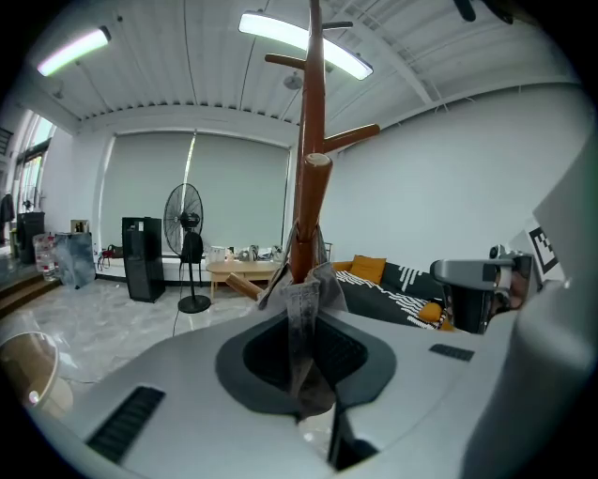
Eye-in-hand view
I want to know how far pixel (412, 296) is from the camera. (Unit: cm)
130.8 cm.

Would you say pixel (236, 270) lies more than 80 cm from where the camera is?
Yes.

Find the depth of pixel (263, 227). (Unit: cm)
251.4 cm.

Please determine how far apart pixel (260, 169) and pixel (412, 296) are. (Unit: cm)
296.3 cm.

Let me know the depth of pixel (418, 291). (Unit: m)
1.306 m.

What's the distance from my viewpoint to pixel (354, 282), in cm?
174.7 cm.

